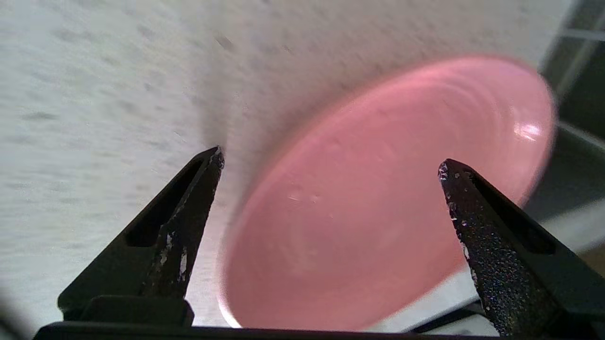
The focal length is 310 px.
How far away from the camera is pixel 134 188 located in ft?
0.388

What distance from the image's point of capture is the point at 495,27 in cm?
14.5

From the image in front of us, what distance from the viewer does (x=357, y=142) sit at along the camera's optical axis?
0.147 meters

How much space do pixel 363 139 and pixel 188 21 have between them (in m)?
0.089

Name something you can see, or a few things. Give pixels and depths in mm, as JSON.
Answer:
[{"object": "plate", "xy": [378, 212], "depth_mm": 184}]

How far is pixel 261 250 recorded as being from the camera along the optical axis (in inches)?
6.27

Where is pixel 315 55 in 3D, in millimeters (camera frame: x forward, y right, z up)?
(116, 4, 45)

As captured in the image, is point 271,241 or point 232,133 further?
point 271,241

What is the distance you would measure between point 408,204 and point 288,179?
8.7 centimetres

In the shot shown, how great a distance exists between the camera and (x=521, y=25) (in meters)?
0.152

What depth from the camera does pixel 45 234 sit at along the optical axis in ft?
0.375

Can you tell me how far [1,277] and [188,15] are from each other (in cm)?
12.2

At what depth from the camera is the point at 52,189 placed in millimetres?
106

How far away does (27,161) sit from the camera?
9.8 centimetres

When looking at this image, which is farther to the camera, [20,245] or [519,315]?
[20,245]

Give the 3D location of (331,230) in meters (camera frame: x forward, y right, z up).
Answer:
(0.175, 0.015, -0.032)

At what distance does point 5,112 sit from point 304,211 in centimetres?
11.8

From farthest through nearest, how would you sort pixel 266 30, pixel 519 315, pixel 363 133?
1. pixel 363 133
2. pixel 266 30
3. pixel 519 315
